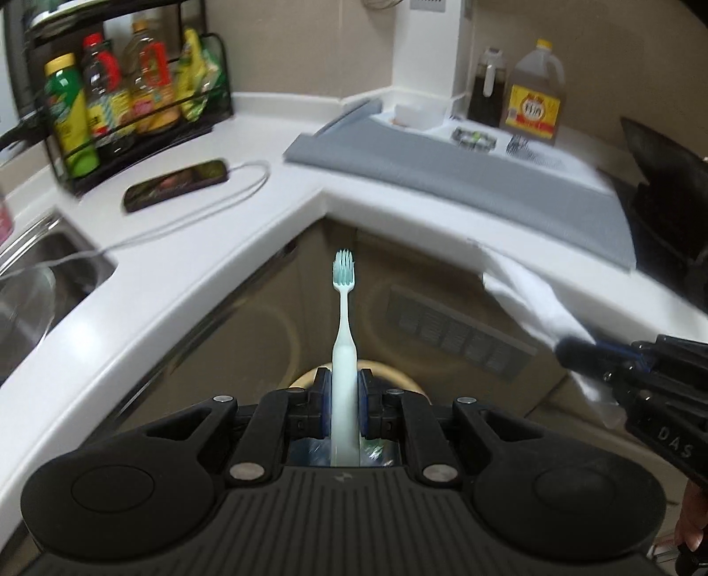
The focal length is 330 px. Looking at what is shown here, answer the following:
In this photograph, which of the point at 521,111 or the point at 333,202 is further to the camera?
the point at 521,111

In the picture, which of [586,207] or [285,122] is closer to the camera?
[586,207]

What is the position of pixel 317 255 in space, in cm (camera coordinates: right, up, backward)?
(-4.2, 5.8, -47.1)

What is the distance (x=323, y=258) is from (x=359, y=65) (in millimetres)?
397

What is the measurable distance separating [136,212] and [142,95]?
30.6 centimetres

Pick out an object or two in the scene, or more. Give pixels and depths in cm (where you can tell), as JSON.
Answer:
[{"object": "dark bottle", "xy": [485, 89], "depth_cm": 57.3}, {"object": "white L-shaped counter", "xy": [186, 283], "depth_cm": 28.0}, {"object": "phone", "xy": [176, 184], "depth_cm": 40.3}, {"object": "tissue", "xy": [531, 297]}, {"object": "pale green toothbrush", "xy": [343, 319]}, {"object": "grey mat", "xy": [465, 173], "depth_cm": 40.9}]

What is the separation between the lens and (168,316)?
0.26 m

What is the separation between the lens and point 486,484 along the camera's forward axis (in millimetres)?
53

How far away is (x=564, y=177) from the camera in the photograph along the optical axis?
17.65 inches

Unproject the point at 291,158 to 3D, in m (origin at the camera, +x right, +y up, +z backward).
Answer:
(-0.079, 0.197, -0.443)

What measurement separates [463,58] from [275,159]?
1.691 ft

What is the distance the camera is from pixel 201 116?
59.1 centimetres

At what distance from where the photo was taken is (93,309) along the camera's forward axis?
255mm

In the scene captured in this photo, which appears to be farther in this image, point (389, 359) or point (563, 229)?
point (389, 359)

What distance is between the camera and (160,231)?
1.118 ft

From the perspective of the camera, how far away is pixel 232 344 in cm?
37.4

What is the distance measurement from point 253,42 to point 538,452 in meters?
0.77

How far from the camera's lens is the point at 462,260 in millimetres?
350
